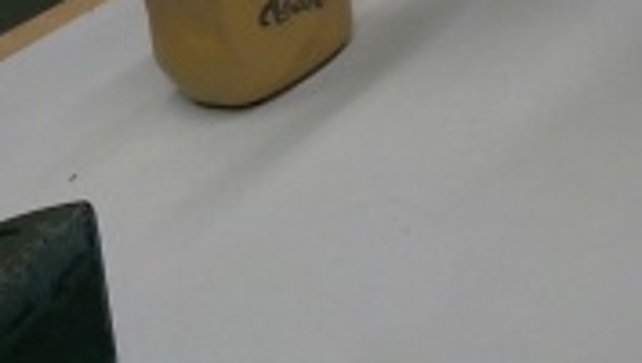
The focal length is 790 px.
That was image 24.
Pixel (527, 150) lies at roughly 0.255 metres from the camera.
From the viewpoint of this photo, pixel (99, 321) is 0.093 metres away.
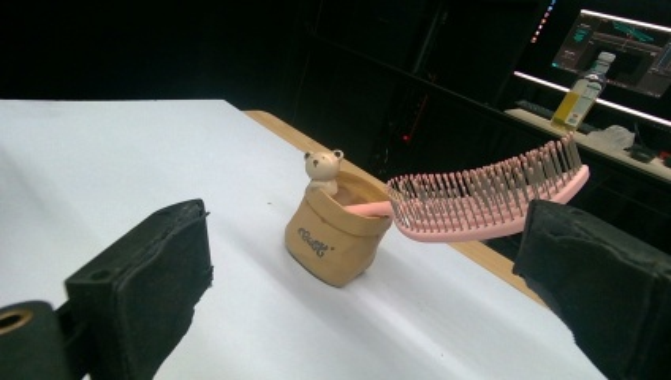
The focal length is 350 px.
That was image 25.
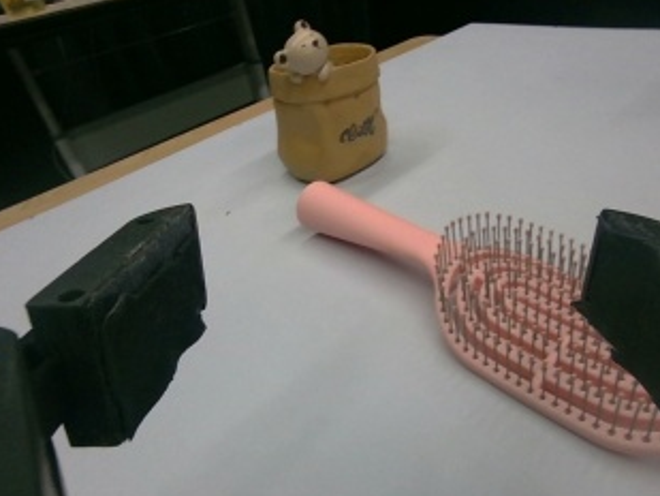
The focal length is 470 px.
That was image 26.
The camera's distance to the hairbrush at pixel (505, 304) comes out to 0.193 metres.
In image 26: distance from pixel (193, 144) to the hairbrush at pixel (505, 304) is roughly 0.403 metres
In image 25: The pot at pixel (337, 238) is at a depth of 0.276 metres.
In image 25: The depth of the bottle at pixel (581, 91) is 1.063 metres.
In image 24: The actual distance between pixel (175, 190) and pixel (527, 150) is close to 0.125 metres.
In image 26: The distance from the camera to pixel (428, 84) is 0.476 metres.
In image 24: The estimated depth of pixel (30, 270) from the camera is 0.084 metres.
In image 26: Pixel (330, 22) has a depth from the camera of 1.600 metres.
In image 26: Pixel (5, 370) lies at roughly 0.061 metres from the camera.
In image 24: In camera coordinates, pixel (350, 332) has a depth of 0.209 metres.
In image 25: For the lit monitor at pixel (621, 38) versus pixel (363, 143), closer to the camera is the lit monitor at pixel (621, 38).
